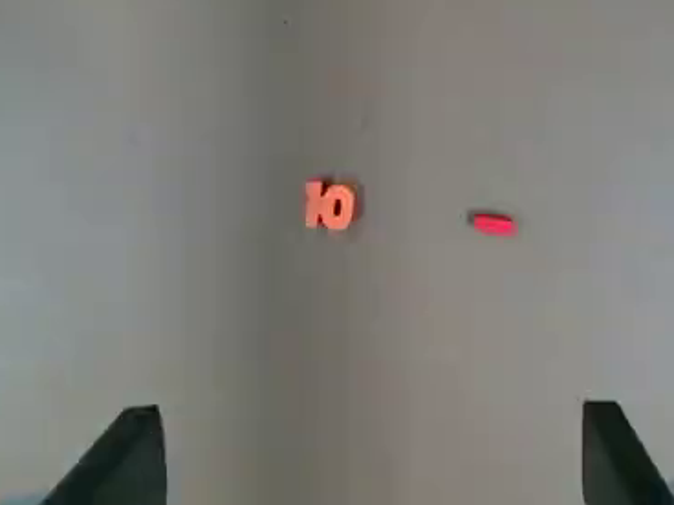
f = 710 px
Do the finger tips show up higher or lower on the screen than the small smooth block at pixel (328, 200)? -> lower
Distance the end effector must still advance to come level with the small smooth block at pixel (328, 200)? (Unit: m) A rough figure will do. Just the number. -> 0.42
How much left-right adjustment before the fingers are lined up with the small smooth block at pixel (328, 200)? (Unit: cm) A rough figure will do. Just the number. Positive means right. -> -7
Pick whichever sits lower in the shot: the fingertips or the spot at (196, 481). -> the spot at (196, 481)
